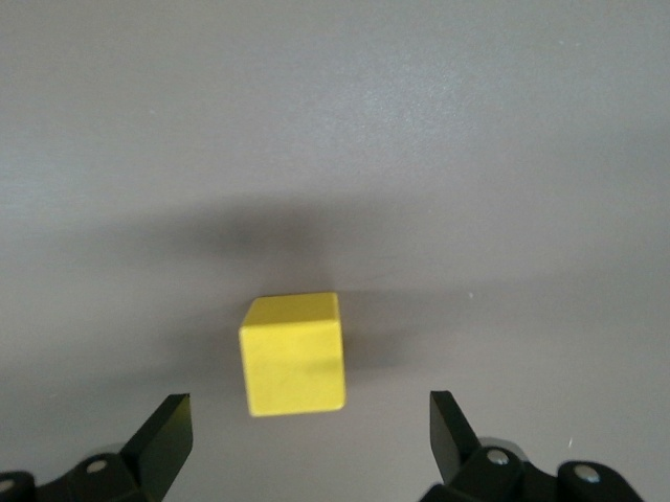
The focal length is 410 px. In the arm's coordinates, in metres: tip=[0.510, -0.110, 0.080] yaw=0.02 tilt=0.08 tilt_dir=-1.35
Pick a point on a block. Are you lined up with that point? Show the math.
Block: at (294, 355)
Going straight down, the gripper lands at: (313, 358)
Gap right in the image ~ -0.010 m
Gap up in the image ~ 0.001 m
Image right, in the arm's axes = (cos(yaw), sin(yaw)) = (cos(0.02), sin(0.02)) = (1.000, 0.020)
Image up, in the arm's axes = (-sin(yaw), cos(yaw)) = (-0.020, 1.000)
Move = gap right * image right + gap up * image up = -0.010 * (1.000, 0.020) + 0.001 * (-0.020, 1.000) = (-0.010, 0.001) m
Target = tip + move = (0.510, -0.110) + (-0.010, 0.001) = (0.500, -0.109) m
Distance to move = sqrt((-0.010)**2 + 0.001**2) = 0.010 m
Lined up (within 0.02 m)? 0.010 < 0.02, so yes
